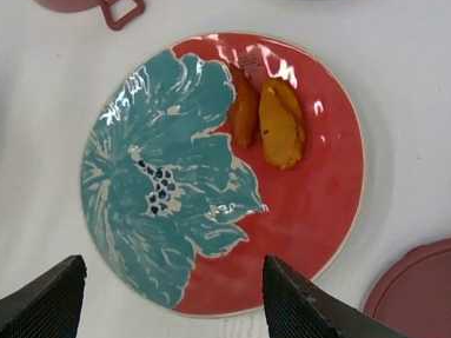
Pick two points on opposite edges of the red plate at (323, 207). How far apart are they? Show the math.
Physical size: about 20.9 cm
Edge pixels: (93, 240), (351, 105)
Size in the image = sqrt((351 - 93)^2 + (240 - 105)^2) = 291 px
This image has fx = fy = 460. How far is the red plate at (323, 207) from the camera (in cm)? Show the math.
Depth = focal length * physical size / size in the image = 460 * 20.9 / 291 = 33.0 cm
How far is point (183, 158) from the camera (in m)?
0.361
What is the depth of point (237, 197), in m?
0.341
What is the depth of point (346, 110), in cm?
31.2
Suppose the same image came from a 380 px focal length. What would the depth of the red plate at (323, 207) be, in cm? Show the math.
Depth = focal length * physical size / size in the image = 380 * 20.9 / 291 = 27.3 cm
